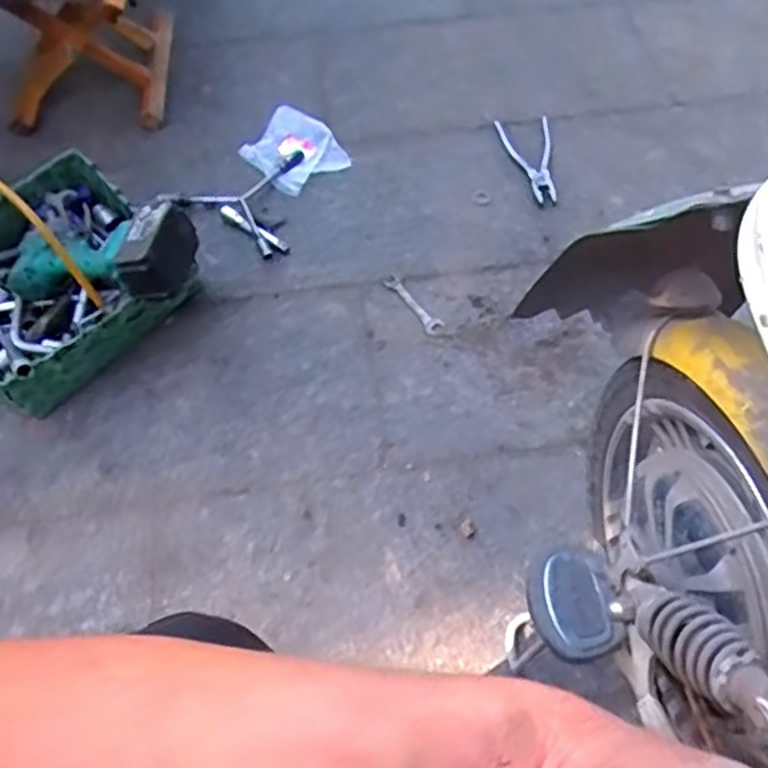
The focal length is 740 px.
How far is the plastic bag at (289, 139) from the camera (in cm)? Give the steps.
Edge pixels: (277, 108), (343, 170)
Actual size parallel to the image plane ≈ 14.9 cm
Apparent size = sqrt((343 - 277)^2 + (170 - 108)^2) = 91 px
Distance = focal length * actual size / apparent size = 740 * 14.9 / 91 = 121.2 cm
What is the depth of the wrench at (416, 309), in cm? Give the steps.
Edge pixels: (385, 278), (439, 332)
Actual size parallel to the image plane ≈ 11.0 cm
Apparent size = sqrt((439 - 385)^2 + (332 - 278)^2) = 76 px
Distance = focal length * actual size / apparent size = 740 * 11.0 / 76 = 107.1 cm
